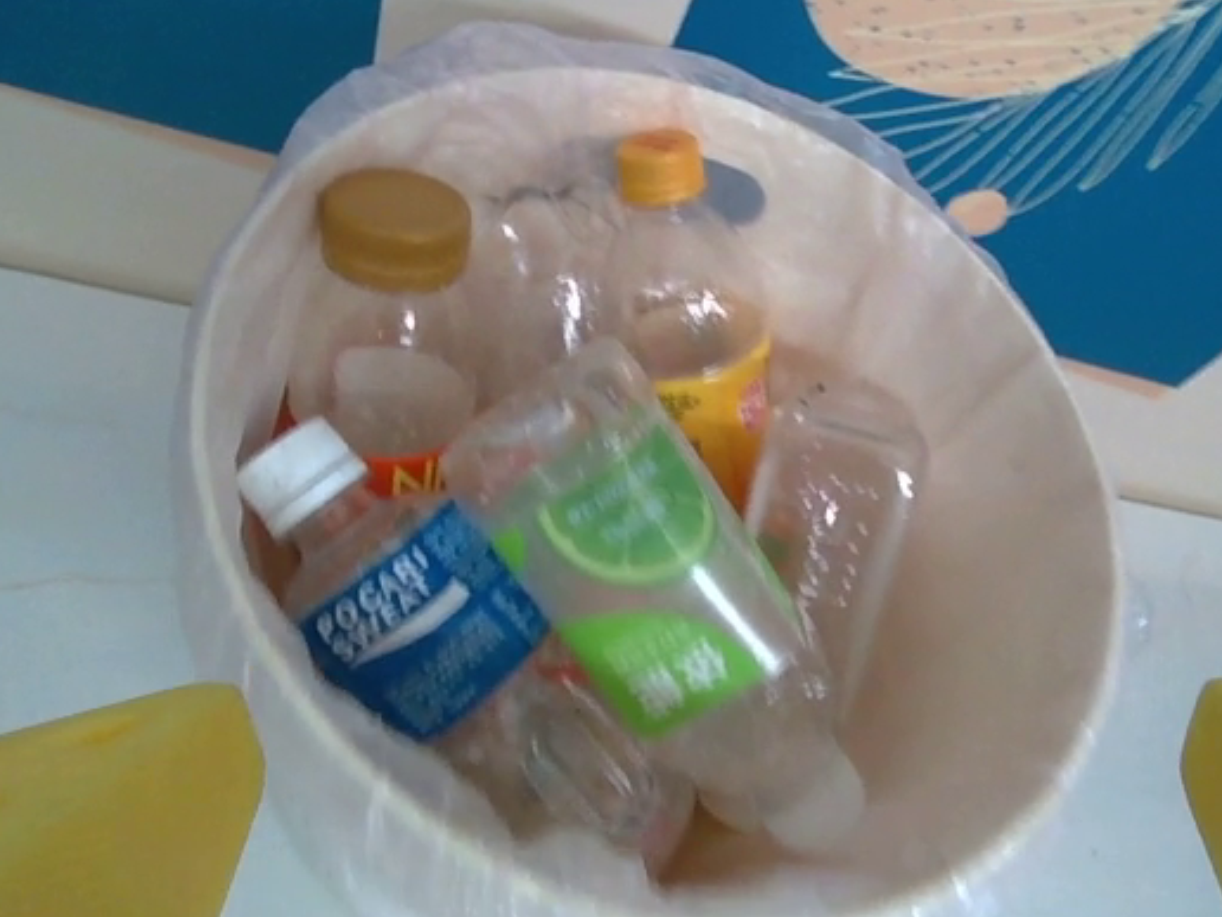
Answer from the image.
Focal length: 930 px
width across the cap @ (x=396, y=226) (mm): 39
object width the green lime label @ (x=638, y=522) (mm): 38
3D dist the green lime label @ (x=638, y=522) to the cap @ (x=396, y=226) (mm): 104
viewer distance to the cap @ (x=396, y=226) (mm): 254
